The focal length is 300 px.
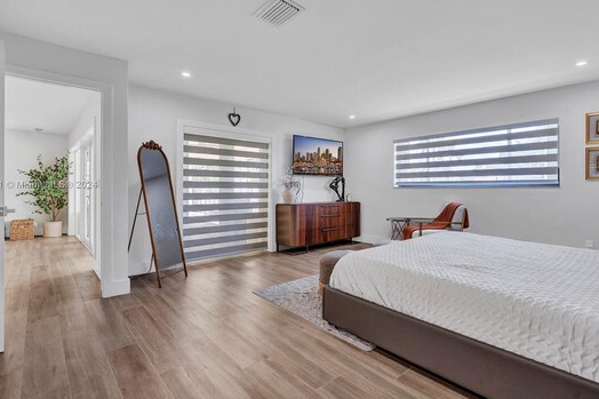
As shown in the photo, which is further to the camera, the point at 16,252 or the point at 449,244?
the point at 16,252

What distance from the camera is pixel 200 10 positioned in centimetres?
223

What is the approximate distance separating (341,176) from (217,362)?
4.92 m

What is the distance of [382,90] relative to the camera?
156 inches

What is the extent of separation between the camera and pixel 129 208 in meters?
3.93

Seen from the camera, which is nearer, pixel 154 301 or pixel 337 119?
pixel 154 301

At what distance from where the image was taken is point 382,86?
12.4ft

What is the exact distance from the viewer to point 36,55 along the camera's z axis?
276cm

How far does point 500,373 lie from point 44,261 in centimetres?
593

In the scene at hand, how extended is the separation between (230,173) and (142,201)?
1.37 meters

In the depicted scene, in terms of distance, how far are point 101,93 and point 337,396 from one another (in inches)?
133

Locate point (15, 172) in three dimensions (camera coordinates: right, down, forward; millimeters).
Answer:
(-6279, -639, 7066)

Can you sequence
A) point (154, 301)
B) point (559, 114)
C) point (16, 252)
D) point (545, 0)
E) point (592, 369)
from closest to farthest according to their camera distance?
point (592, 369), point (545, 0), point (154, 301), point (559, 114), point (16, 252)

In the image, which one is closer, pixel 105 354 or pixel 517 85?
pixel 105 354

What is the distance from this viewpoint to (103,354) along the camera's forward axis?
217cm

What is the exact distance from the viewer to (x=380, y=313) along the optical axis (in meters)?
2.06

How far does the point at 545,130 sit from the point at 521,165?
53 centimetres

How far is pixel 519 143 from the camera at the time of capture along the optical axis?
4.05 m

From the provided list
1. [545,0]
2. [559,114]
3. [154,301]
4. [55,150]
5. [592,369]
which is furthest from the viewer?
[55,150]

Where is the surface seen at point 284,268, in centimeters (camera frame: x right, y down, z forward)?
(-20, 94, 428)

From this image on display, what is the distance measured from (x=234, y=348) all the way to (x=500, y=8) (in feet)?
10.2

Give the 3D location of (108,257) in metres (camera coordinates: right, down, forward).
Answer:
(-1.92, 0.58, 3.21)

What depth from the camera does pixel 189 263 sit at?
4.52m
